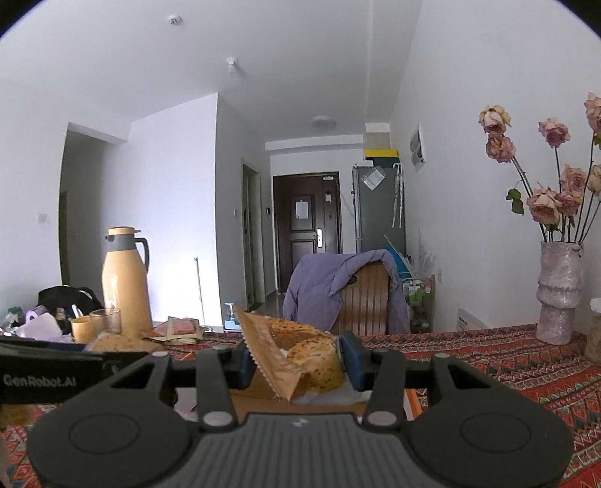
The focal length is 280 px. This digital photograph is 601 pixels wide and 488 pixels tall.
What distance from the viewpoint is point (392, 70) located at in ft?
6.898

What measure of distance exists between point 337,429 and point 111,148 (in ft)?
13.828

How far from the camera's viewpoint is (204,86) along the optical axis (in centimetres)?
243.0

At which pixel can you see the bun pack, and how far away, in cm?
[301, 359], 11.8 cm

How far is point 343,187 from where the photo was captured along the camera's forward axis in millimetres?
4661

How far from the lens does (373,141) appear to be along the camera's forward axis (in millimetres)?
3481

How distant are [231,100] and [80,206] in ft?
8.623

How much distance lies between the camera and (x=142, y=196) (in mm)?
2878

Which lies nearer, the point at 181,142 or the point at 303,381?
the point at 303,381

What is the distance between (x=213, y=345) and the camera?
2.112ft

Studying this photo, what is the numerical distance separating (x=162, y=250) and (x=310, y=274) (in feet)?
7.606

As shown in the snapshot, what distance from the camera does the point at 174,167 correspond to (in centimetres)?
277.9

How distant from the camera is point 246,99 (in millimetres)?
2854

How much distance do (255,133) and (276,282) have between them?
8.463ft

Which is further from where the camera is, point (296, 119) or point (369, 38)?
point (296, 119)

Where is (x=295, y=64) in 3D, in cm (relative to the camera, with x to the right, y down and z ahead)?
(-6.4, -201.9, 217.6)

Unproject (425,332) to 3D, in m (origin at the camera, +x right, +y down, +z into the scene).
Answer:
(0.931, 0.460, 1.933)

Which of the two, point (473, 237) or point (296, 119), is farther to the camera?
point (296, 119)
